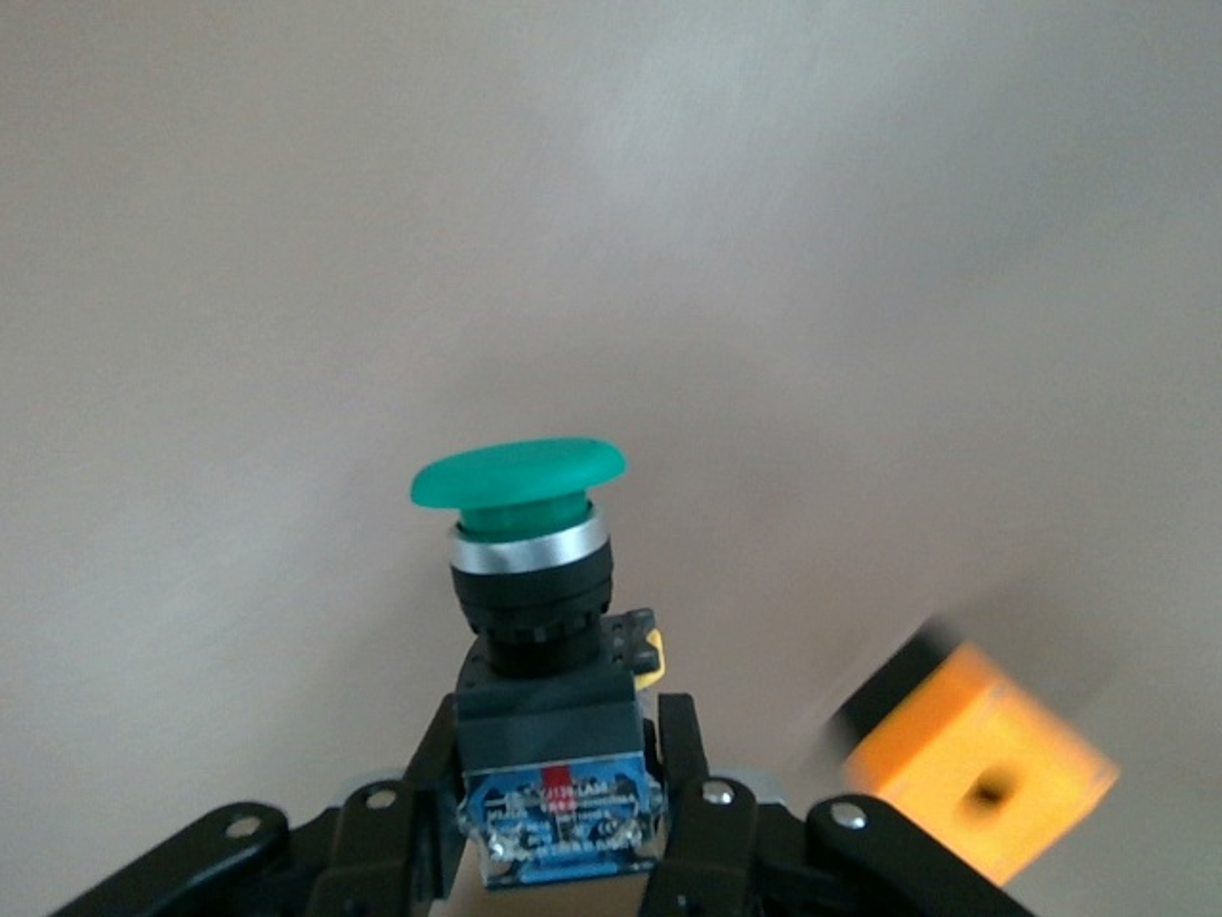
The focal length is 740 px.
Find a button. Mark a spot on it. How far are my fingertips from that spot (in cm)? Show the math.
Where the fingertips would meet: at (566, 730), depth ≈ 16.4 cm
Button: at (520, 503), depth ≈ 12.4 cm
Forward = object depth − fingertip depth = 12.4 − 16.4 = -4.0 cm
Right of the fingertips ≈ -0.5 cm
Down from the fingertips ≈ -5.3 cm
Total distance = √(forward² + right² + down²) = √((-4.0)² + (-0.5)² + (-5.3)²) = 6.7 cm
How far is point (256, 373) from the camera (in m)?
0.34
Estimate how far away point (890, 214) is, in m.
0.32
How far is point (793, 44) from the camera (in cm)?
30.1
